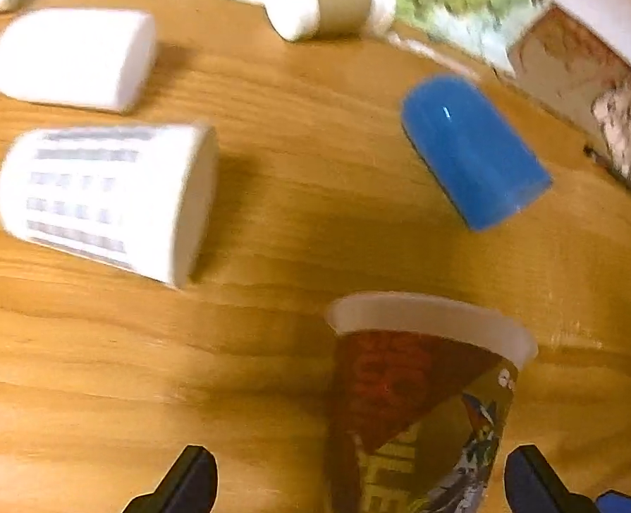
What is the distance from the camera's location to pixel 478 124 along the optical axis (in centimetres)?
24.8

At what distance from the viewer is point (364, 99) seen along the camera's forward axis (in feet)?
1.009

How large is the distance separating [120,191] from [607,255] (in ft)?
1.263

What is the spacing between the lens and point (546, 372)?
0.244 m

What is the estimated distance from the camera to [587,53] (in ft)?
1.387

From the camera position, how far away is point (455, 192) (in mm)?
261

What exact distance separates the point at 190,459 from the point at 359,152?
0.223 metres

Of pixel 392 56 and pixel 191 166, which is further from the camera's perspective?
pixel 392 56

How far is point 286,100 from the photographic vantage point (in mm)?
281

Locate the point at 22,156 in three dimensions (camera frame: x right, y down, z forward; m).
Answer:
(-0.120, -0.047, 0.147)

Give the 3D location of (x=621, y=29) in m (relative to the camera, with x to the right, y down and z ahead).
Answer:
(0.350, -0.298, 0.376)

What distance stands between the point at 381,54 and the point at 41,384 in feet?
1.136

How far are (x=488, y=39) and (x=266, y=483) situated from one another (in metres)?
0.502

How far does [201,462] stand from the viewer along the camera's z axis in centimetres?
10.0

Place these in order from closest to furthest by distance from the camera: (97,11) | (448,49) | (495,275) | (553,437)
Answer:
(97,11), (553,437), (495,275), (448,49)

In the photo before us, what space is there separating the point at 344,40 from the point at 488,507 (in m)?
0.362

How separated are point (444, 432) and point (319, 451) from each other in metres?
0.077

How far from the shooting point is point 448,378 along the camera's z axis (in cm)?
12.7

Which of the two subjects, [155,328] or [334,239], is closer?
[155,328]

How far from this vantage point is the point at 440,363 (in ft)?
0.422

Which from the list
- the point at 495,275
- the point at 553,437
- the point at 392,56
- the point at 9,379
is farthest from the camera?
the point at 392,56

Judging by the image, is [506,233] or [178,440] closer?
[178,440]

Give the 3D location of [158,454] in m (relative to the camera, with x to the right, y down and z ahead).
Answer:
(-0.067, 0.079, 0.158)
